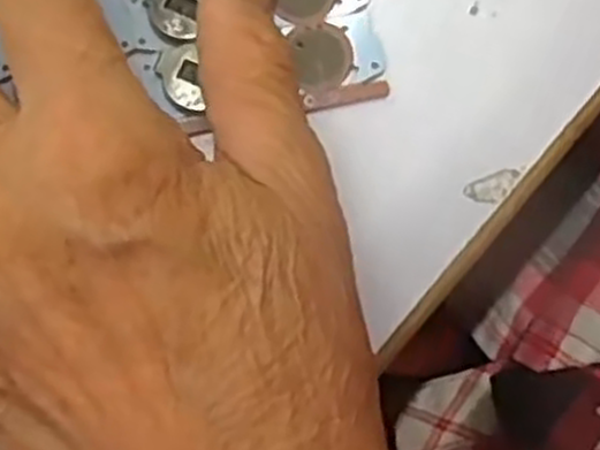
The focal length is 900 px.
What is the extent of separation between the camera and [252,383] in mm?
169

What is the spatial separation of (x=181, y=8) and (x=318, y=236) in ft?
0.25

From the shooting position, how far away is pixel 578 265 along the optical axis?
284 mm

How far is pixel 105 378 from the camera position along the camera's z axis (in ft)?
0.56

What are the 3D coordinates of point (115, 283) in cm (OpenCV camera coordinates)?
(-3.4, 1.0, 16.5)

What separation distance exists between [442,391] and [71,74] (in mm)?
205

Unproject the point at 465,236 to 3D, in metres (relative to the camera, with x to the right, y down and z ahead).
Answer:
(0.040, 0.002, 0.221)

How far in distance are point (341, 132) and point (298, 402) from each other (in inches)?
3.06

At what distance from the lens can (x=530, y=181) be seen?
22.4 cm

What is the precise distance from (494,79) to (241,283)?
0.09 meters

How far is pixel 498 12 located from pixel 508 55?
12 mm

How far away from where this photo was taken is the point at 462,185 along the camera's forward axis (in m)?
0.22

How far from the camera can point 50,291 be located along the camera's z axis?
167 millimetres

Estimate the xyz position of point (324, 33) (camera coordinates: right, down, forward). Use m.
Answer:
(0.006, -0.048, 0.223)

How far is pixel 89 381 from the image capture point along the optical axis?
6.75 inches

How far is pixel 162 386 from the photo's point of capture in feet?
0.55

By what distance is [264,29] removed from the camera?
203 mm

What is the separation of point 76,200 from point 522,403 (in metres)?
0.16
